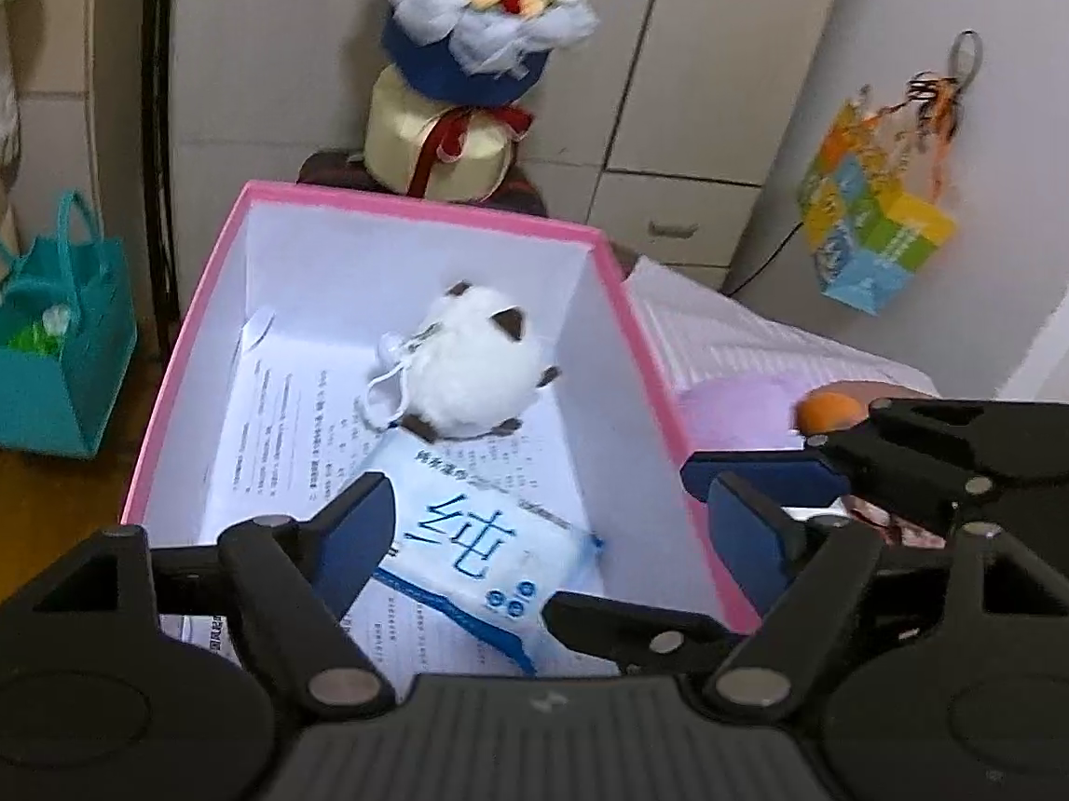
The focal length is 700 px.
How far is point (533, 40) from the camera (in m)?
0.70
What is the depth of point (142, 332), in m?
1.09
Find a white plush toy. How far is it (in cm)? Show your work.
Pixel: (472, 368)
Endpoints: (400, 423), (526, 326)
Span in pixels = √((526 − 400)² + (423 − 326)²) = 159 px
Physical span ≈ 8.3 cm
Depth = focal length × physical span ÷ span in pixels = 700 × 8.3 ÷ 159 = 36.5 cm
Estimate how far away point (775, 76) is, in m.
1.11
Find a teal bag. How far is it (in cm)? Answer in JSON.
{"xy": [42, 401], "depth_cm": 71.6}
